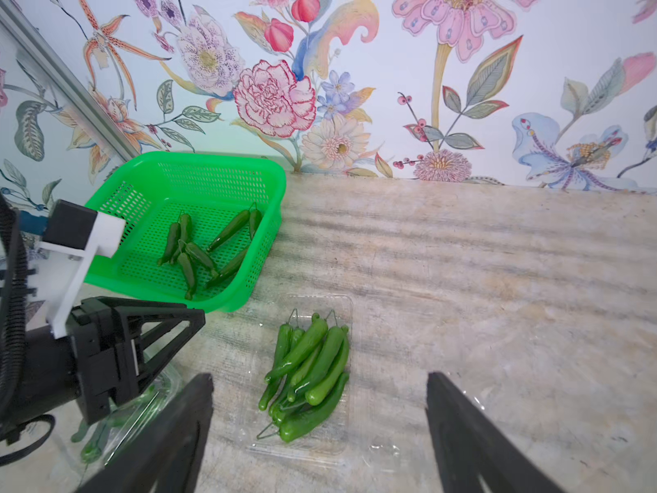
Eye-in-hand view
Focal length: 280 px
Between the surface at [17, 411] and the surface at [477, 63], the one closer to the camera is the surface at [17, 411].
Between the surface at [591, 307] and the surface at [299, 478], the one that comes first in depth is the surface at [299, 478].
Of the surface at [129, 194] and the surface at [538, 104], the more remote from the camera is the surface at [129, 194].
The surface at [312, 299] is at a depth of 436 mm.
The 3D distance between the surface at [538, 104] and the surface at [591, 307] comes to 255 mm.
